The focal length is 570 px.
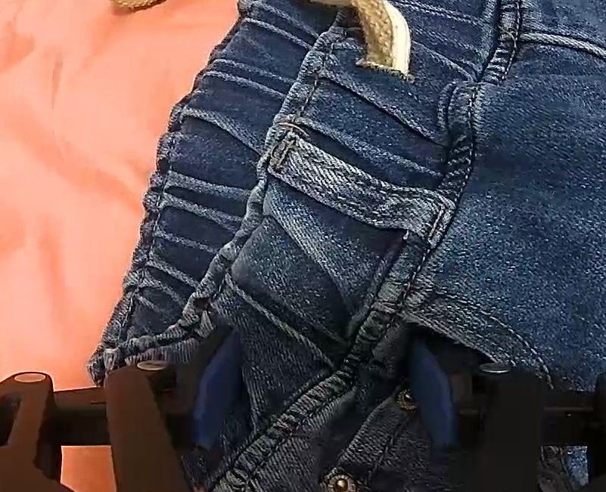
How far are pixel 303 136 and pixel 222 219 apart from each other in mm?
33

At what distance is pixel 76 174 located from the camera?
0.579 feet

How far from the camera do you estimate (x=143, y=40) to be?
19.5 cm

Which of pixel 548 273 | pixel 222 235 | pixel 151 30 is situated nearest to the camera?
pixel 548 273

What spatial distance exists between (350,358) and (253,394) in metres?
0.028

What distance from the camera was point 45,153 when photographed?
0.601 feet

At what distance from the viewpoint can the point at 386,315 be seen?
5.47 inches

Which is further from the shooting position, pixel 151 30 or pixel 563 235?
pixel 151 30

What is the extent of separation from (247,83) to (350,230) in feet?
0.203

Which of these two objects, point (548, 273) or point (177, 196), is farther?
point (177, 196)

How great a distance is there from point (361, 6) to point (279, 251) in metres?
0.079

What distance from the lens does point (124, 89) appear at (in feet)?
0.612

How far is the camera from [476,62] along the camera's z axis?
15.7cm

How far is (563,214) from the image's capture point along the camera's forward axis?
13.1 cm

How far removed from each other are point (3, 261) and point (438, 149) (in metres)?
0.146

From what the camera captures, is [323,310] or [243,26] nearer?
[323,310]

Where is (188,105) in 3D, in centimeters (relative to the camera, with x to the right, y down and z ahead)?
(-3.7, -4.5, 17.3)

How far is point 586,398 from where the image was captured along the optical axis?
0.089 metres

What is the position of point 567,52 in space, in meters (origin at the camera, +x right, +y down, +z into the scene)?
(0.080, -0.058, 0.148)

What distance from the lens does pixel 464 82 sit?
15.4 cm

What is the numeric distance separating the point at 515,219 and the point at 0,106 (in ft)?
0.644

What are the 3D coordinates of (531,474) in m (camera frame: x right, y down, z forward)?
(0.030, 0.031, 0.066)

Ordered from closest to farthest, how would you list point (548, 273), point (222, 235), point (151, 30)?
point (548, 273) < point (222, 235) < point (151, 30)
